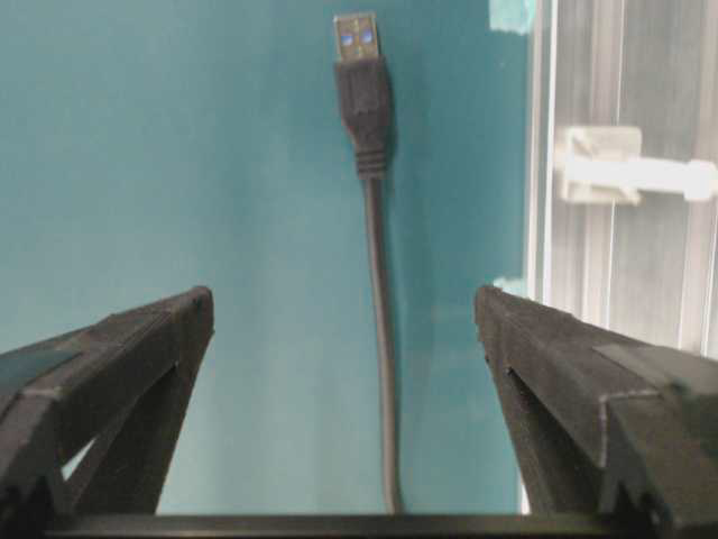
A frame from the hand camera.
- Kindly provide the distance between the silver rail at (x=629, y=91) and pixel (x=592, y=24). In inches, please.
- 0.8in
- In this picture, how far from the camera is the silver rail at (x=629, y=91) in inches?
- 8.0in
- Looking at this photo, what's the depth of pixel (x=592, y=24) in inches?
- 7.8in
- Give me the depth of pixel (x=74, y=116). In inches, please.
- 8.9in
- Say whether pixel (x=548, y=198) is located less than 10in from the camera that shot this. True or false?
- true
